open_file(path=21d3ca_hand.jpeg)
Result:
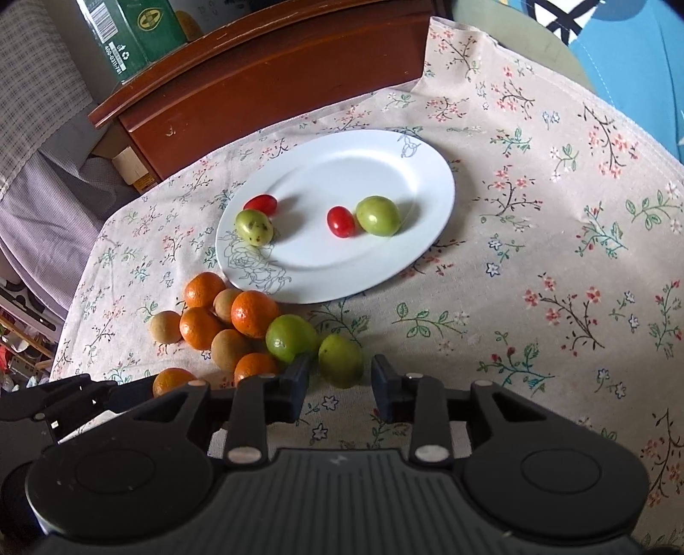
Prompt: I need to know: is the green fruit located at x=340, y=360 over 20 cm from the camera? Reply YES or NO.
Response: NO.

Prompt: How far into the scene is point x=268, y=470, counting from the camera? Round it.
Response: 5 cm or so.

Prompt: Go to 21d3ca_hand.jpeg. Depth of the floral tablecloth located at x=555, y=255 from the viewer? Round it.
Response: 18 cm or so.

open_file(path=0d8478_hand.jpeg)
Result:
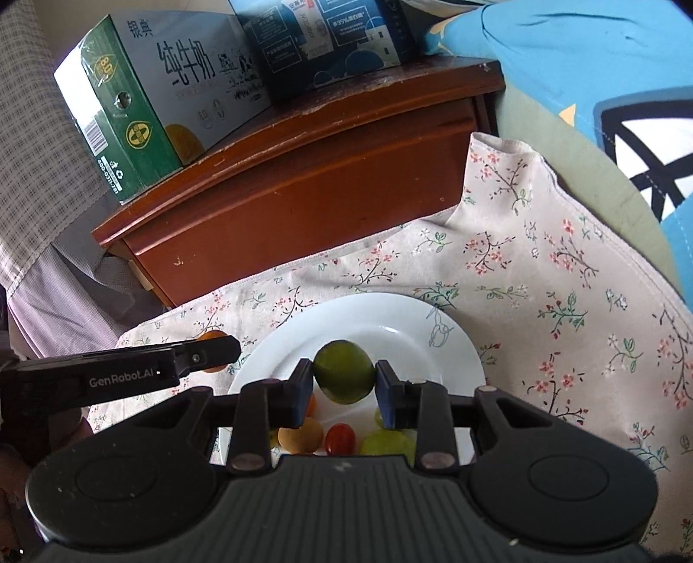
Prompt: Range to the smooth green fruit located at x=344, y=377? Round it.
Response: Looks like 13 cm.

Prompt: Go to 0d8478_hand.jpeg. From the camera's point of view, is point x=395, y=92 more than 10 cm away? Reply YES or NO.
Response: YES.

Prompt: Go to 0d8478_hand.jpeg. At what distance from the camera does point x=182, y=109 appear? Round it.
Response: I'd say 27 cm.

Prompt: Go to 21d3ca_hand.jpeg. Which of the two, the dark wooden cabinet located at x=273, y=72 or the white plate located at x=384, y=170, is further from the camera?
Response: The dark wooden cabinet is deeper.

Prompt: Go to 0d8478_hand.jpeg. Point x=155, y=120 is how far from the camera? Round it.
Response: I'd estimate 24 cm.

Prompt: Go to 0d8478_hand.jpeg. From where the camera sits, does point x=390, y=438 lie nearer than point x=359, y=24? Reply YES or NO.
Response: YES.

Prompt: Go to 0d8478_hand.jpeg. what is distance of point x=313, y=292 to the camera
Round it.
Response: The camera is 32 cm from point x=313, y=292.

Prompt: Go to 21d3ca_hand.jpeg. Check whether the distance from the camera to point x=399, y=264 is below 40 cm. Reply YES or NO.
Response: YES.

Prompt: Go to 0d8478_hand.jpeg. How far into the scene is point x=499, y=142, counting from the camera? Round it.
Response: Roughly 23 cm.

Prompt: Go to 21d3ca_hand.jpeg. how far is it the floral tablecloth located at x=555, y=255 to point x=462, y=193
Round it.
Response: roughly 9 cm

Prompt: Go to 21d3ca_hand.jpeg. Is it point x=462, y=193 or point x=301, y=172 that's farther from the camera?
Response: Point x=301, y=172, it's more distant.

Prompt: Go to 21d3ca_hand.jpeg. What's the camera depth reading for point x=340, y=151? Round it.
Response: It's about 30 cm away.

